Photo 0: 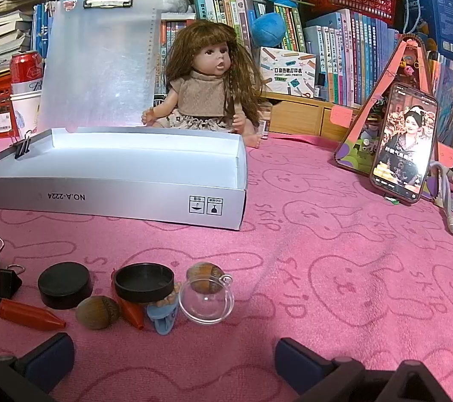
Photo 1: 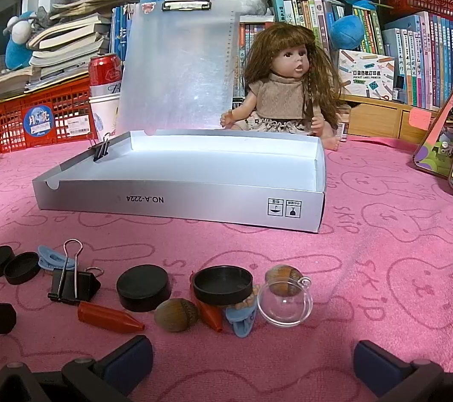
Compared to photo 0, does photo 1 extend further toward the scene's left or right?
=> left
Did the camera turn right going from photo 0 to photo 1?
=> no
